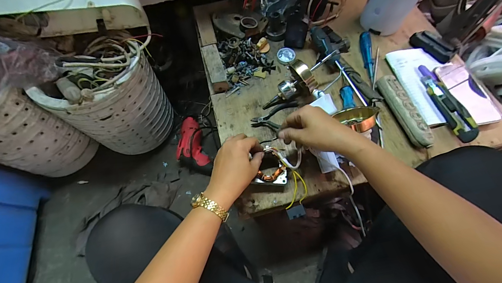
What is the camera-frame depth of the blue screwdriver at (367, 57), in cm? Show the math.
Edges: (365, 31), (371, 84)
True size across the line of sight ≈ 13.6 cm
Apparent size = √((371 − 365)² + (84 − 31)²) = 53 px
Focal length ≈ 220 px
Distance from the camera = focal length × true size ÷ apparent size = 220 × 13.6 ÷ 53 = 56.5 cm
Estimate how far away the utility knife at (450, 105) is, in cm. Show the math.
Edges: (427, 76), (472, 141)
True size across the line of sight ≈ 17.1 cm
Apparent size = √((472 − 427)² + (141 − 76)²) = 79 px
Distance from the camera = focal length × true size ÷ apparent size = 220 × 17.1 ÷ 79 = 47.6 cm
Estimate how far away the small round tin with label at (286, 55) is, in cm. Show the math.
Edges: (276, 55), (295, 55)
True size across the line of sight ≈ 5.0 cm
Apparent size = 295 − 276 = 19 px
Distance from the camera = focal length × true size ÷ apparent size = 220 × 5.0 ÷ 19 = 57.9 cm
